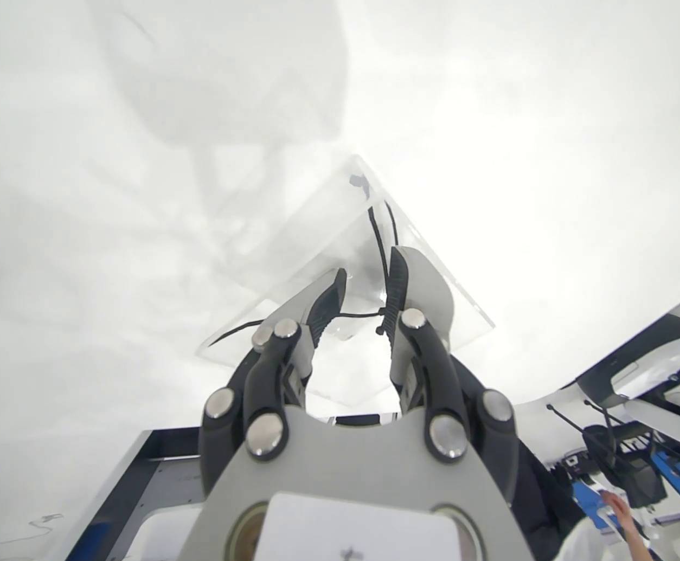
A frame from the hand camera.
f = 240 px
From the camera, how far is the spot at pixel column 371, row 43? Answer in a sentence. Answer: The z-distance from the camera to the spot at pixel column 371, row 43 is 7.2 centimetres.
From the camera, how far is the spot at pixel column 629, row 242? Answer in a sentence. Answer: The z-distance from the camera to the spot at pixel column 629, row 242 is 14.1 centimetres.
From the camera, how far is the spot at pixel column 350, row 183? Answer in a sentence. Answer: The z-distance from the camera to the spot at pixel column 350, row 183 is 10.2 centimetres.
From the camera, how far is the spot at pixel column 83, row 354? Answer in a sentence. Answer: The z-distance from the camera to the spot at pixel column 83, row 354 is 15.7 centimetres.
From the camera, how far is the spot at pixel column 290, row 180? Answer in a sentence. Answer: The z-distance from the camera to the spot at pixel column 290, row 180 is 10.0 centimetres.
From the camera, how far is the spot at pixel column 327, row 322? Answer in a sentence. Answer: The z-distance from the camera to the spot at pixel column 327, row 322 is 10.7 centimetres.
